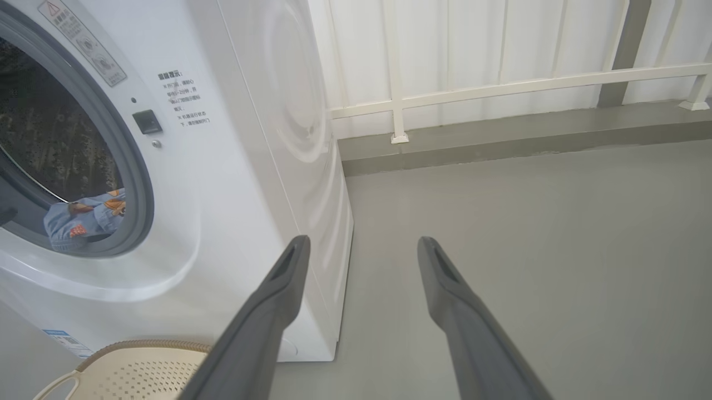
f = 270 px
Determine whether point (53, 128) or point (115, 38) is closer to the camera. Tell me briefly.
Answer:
point (115, 38)
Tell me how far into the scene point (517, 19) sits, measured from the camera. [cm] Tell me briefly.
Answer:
Roughly 95.7 cm from the viewpoint.
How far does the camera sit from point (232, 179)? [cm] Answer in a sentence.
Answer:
The camera is 28.4 cm from point (232, 179).
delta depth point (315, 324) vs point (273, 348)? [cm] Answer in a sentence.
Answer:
Point (315, 324) is 36.3 cm farther back.
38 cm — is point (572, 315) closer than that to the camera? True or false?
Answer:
False
